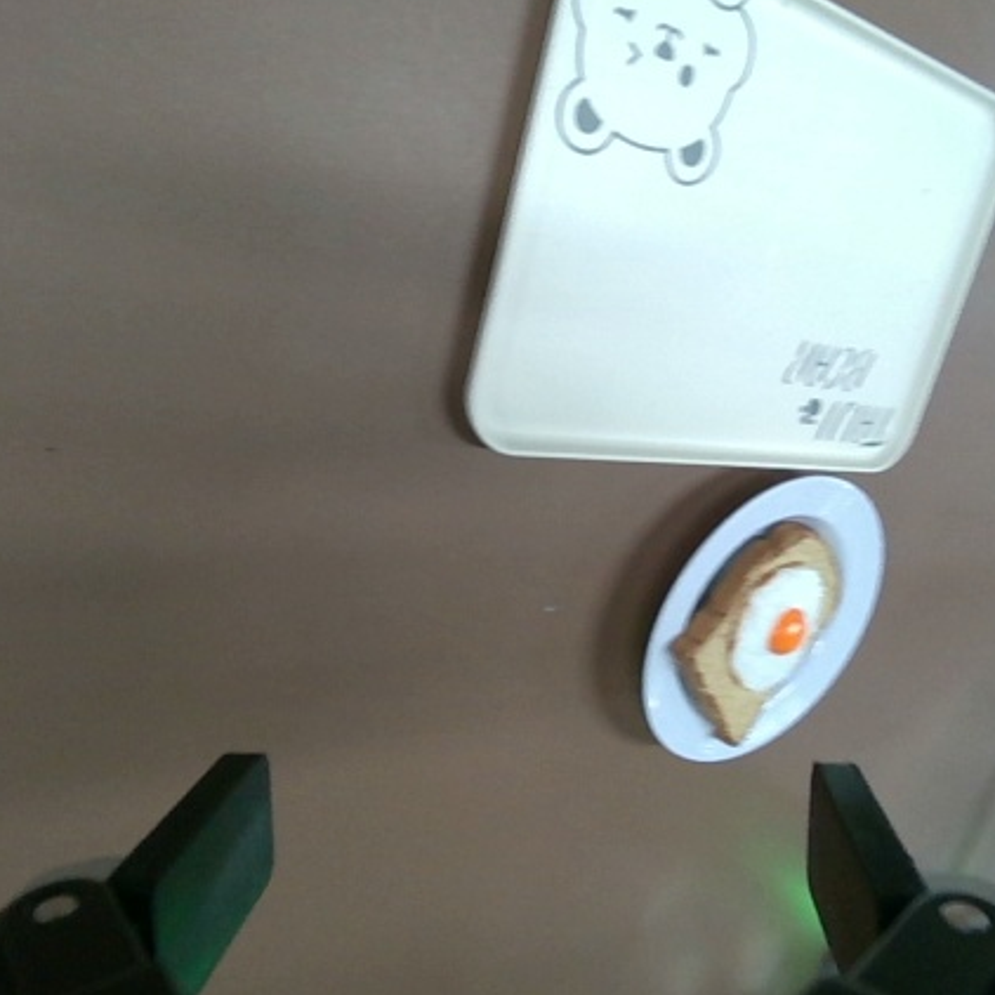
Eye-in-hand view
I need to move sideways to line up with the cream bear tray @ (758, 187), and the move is 10 cm right.
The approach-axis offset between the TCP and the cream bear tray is 37 cm.
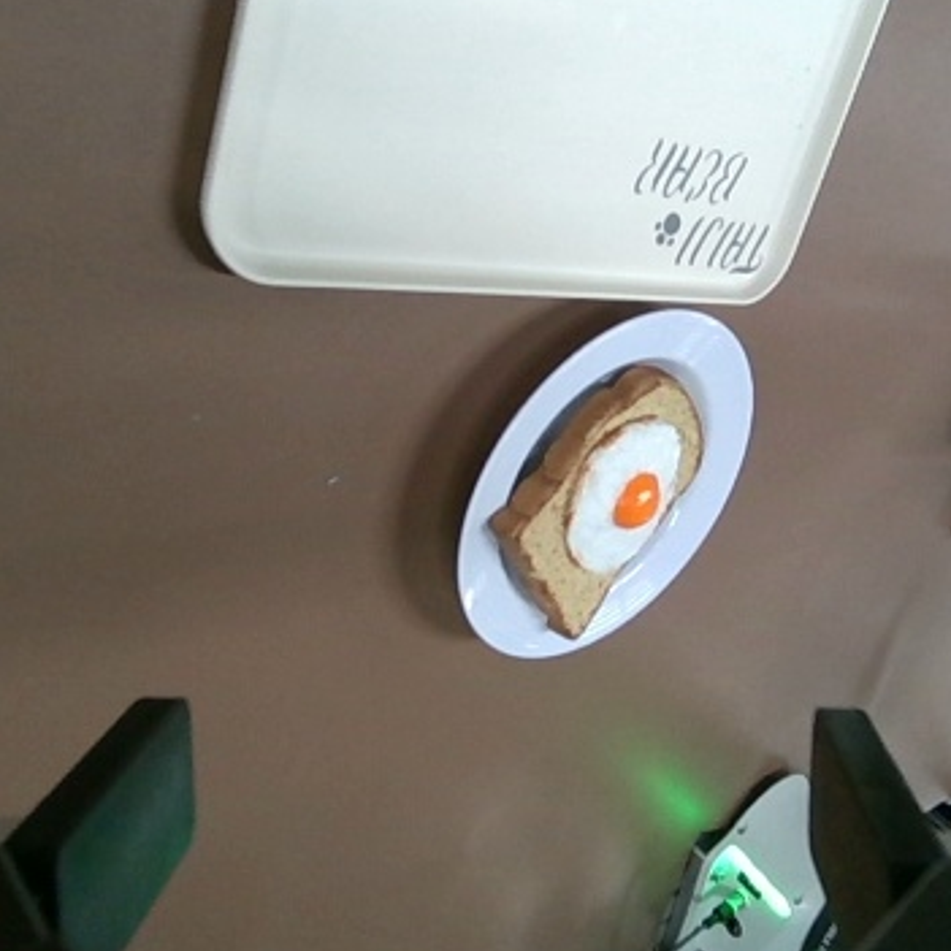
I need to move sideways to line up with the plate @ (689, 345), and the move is 8 cm right.
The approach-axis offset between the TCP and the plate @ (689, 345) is 43 cm.
